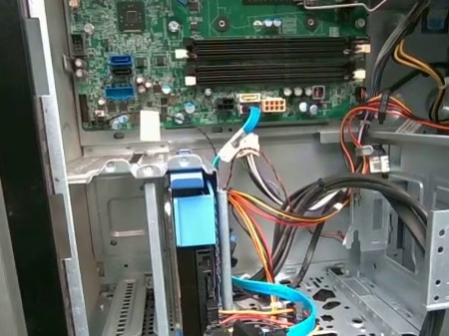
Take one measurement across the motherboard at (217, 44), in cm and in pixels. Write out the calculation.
Real size ≈ 23.9 cm
Endpoints: (70, 44), (366, 44)
Size in the image = 366 − 70 = 296 px
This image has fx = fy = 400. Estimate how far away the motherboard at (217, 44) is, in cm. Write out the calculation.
Distance from the camera = focal length × real size / size in the image = 400 × 23.9 / 296 = 32.3 cm
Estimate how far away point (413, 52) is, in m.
0.358
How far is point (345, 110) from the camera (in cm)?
34.9
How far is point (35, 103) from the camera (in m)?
0.171
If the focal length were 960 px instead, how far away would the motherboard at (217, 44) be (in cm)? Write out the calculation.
Distance from the camera = focal length × real size / size in the image = 960 × 23.9 / 296 = 77.5 cm
